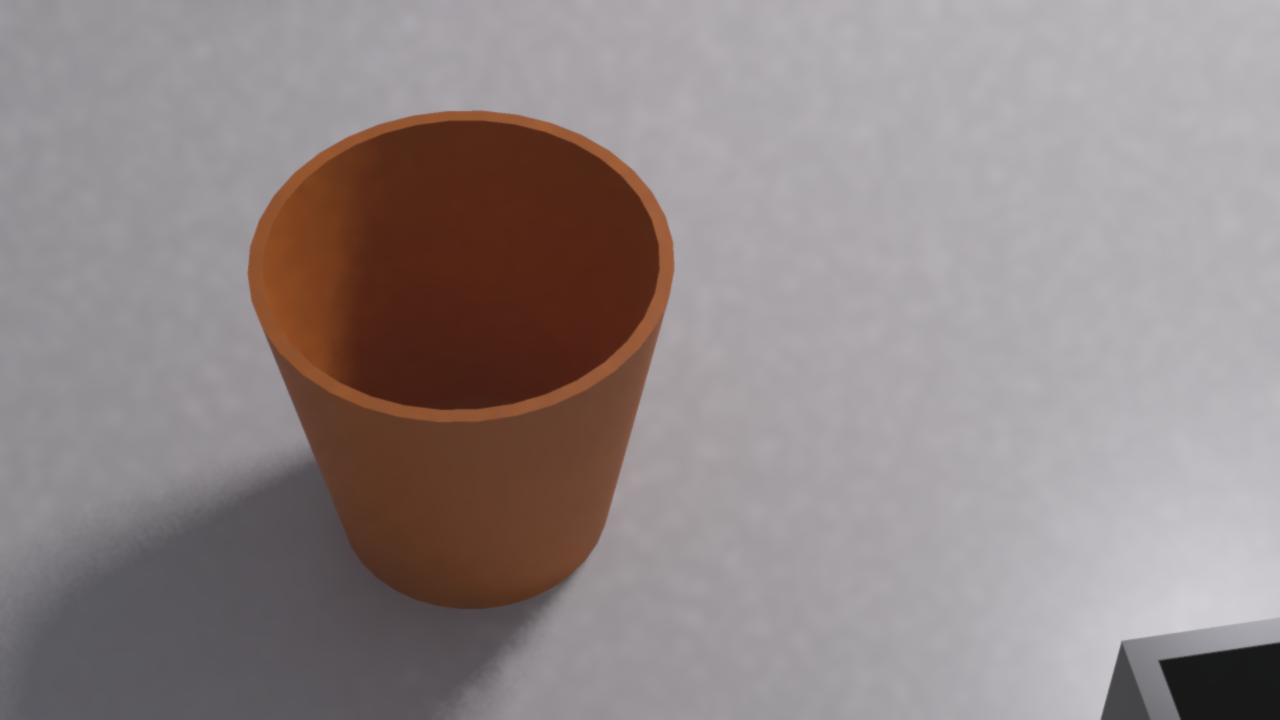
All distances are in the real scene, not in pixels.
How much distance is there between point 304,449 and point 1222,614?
209 millimetres

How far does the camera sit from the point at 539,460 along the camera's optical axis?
51.8 cm

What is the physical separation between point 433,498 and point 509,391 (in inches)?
3.07

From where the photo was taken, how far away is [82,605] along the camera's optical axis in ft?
1.858

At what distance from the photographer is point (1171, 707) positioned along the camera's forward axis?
464 mm

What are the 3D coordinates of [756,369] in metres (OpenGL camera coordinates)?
(0.027, -0.002, -0.614)

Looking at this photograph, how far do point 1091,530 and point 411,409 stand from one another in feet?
0.558

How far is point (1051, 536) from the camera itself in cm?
58.2

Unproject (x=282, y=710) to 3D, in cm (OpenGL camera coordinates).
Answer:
(-7.6, -7.4, -54.9)

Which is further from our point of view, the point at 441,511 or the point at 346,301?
the point at 346,301

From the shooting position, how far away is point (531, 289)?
579mm

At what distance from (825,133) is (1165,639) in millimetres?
227

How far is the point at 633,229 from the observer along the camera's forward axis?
0.544 m

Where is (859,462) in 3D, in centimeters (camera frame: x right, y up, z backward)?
(5.0, -2.3, -59.6)

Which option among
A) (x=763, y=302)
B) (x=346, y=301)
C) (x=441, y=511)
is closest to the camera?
(x=441, y=511)

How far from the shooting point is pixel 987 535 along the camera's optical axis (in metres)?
0.582

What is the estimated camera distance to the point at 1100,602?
0.571 metres

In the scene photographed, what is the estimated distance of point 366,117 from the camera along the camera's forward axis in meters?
0.668

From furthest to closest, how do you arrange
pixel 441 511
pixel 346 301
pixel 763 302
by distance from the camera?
pixel 763 302 → pixel 346 301 → pixel 441 511

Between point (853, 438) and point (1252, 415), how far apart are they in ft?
0.308

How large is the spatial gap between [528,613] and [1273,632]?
0.550 feet

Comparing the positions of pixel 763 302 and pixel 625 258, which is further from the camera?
pixel 763 302
